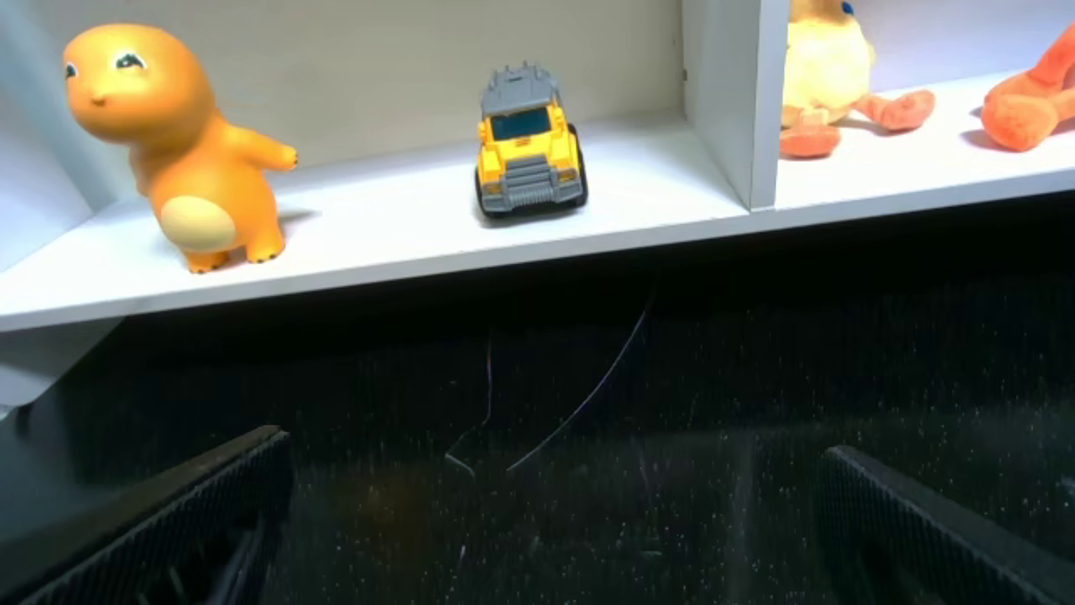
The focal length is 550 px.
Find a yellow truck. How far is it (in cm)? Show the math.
Location: (529, 143)
Endpoints: (480, 144), (576, 131)
Apparent size = sqrt((576 - 480)^2 + (144 - 131)^2) = 97 px
Real size: about 5.7 cm
Depth = focal length * real size / apparent size = 550 * 5.7 / 97 = 32.3 cm
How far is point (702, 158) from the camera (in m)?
0.347
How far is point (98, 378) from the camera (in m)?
0.434
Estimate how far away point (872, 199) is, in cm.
27.0
